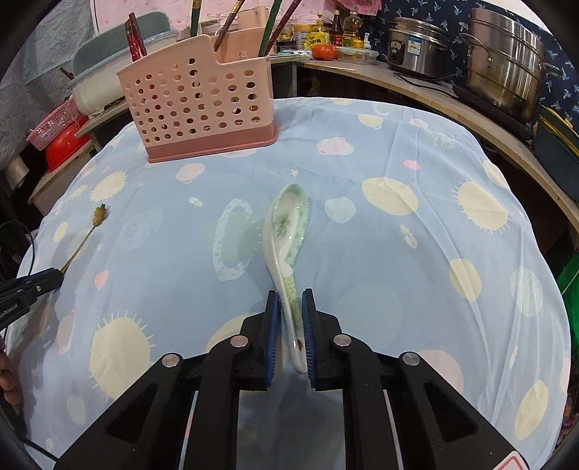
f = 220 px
Find the depth of the spot at [362, 79]. Reply in plain English. It's 478 mm away.
What depth does the camera see the spot at [293, 305] at? Reply in plain English. Close to 121 mm.
Could you work out the distance between the spot at [293, 305] and the spot at [184, 158]? Reply in plain English. That's roughly 230 mm.
How much distance separates the camera from the spot at [291, 412]? Reply in plain English. About 88 mm from the camera.
